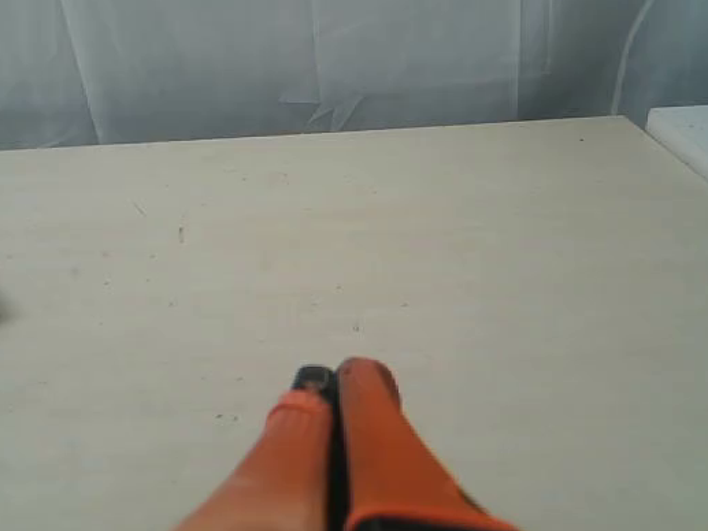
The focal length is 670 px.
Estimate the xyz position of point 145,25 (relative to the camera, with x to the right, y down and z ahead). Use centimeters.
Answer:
(-21.4, -24.7, 68.2)

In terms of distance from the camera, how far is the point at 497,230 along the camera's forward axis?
1.709 ft

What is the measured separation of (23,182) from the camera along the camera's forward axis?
605 mm

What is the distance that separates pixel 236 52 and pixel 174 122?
0.107m

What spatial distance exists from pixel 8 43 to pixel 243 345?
0.482 m

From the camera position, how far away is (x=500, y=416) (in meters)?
0.366

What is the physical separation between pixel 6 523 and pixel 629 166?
0.543m

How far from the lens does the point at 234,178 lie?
0.604 metres

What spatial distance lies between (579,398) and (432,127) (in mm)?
384

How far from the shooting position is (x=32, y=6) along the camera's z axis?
666mm

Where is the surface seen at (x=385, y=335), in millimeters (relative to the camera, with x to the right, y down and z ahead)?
(19, 44, 421)

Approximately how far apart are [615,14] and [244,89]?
0.398 metres

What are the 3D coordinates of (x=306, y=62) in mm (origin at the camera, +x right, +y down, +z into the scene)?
(-51, -217, 711)

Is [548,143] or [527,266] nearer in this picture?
[527,266]

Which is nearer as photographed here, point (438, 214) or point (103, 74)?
point (438, 214)

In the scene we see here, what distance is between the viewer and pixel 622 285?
0.461 meters

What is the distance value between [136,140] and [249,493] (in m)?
0.732

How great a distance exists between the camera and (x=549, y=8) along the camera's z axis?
695 mm

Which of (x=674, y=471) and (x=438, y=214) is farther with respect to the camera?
(x=438, y=214)

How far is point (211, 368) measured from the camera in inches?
15.71

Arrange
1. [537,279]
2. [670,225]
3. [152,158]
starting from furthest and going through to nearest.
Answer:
1. [152,158]
2. [670,225]
3. [537,279]

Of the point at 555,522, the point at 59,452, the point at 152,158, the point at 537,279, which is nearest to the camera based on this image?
the point at 555,522

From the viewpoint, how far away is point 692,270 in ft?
1.557
